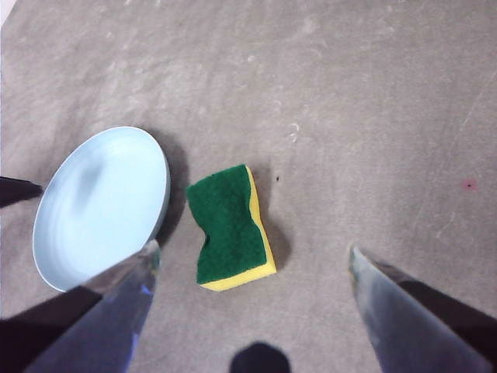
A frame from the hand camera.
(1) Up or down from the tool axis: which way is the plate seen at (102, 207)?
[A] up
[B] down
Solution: B
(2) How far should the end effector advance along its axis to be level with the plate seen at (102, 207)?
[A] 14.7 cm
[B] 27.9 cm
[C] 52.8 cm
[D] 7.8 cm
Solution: B
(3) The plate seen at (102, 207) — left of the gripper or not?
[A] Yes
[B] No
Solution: A
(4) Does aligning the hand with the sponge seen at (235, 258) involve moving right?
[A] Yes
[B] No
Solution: B
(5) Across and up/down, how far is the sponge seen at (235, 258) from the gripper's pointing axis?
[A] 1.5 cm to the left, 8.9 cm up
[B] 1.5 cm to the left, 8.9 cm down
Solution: B
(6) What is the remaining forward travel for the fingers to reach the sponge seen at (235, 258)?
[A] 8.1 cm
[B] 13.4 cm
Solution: B
